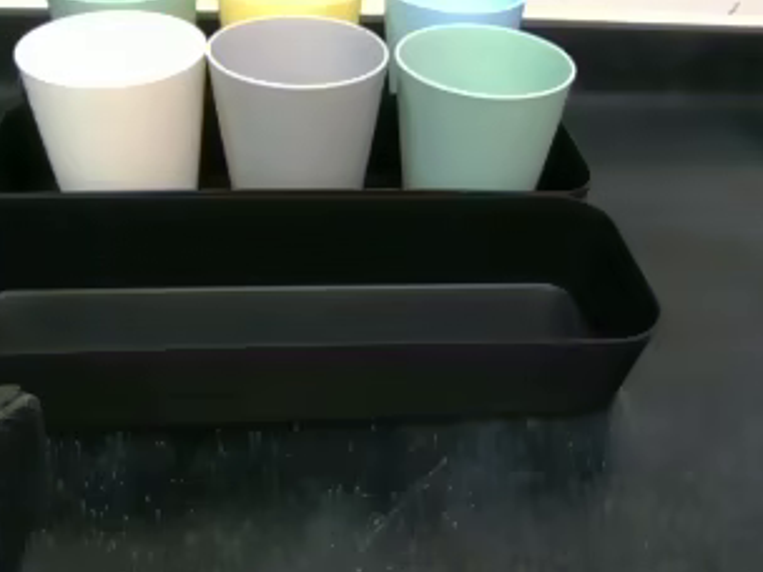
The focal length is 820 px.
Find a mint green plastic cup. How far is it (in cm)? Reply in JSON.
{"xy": [503, 101], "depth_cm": 32.0}
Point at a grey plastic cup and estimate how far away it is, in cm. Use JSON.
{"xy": [297, 63], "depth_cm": 38.3}
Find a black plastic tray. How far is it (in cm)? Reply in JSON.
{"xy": [169, 309], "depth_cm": 32.1}
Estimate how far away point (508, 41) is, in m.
0.37
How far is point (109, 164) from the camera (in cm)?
32.8
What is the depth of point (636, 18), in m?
0.51
